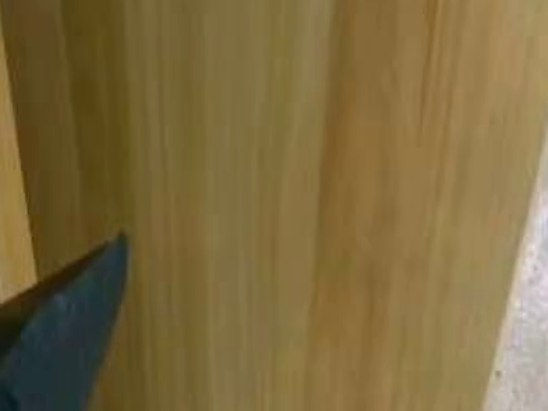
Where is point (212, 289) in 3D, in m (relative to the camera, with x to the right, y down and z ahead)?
(-0.031, 0.032, 0.353)

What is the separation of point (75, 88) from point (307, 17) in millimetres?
137

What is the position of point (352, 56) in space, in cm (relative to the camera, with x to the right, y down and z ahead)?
(3.0, -4.3, 26.3)

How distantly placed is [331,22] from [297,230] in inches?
3.02

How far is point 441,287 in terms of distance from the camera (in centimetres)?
27.8

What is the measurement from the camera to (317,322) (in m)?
0.322

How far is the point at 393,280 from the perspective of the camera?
0.290m

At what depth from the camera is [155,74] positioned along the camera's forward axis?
0.320 meters

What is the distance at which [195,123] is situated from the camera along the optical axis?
0.318m

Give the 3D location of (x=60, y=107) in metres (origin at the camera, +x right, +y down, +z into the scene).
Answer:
(-0.106, -0.036, 0.360)

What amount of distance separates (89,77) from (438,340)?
0.189 meters

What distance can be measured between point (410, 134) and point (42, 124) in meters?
0.206

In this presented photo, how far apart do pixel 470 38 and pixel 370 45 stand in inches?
1.55

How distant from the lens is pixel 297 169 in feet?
0.971

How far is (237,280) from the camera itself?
34.0 centimetres

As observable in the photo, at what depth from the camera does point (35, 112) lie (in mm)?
371

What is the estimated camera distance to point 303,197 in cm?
30.0

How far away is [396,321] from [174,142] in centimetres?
12.1
